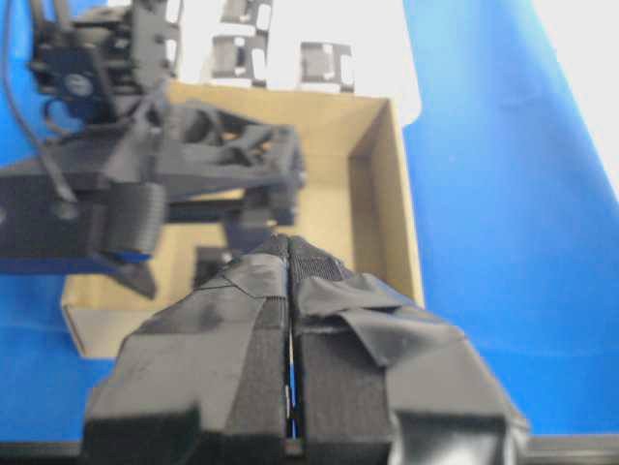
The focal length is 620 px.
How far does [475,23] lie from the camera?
2.171 ft

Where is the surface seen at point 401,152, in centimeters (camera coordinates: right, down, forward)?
(7.2, -5.3, 42.9)

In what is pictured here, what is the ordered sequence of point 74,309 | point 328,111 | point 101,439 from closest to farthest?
point 101,439 < point 74,309 < point 328,111

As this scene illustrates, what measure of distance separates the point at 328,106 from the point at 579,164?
0.24 metres

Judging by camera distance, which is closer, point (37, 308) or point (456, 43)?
point (37, 308)

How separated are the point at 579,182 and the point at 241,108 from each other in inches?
11.52

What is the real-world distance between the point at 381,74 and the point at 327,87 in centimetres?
10.0

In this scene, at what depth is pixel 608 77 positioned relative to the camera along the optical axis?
2.174 feet

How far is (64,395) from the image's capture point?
1.187 feet

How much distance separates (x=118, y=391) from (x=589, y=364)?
15.77 inches

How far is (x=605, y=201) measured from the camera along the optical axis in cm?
51.1

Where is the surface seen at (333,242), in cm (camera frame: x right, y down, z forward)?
(2.5, 1.0, 45.1)

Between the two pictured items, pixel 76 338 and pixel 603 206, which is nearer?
pixel 76 338

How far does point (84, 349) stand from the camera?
14.63 inches

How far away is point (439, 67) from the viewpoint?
60.5 cm

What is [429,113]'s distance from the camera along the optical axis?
0.56 meters

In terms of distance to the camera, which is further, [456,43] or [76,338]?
[456,43]

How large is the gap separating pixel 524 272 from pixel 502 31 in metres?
0.32

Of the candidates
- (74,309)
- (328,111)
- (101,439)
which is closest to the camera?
(101,439)

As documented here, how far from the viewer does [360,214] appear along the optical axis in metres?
0.47

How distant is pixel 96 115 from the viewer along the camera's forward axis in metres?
0.28

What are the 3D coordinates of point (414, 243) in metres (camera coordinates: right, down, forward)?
(0.073, 0.009, 0.387)

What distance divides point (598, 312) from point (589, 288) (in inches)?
0.81
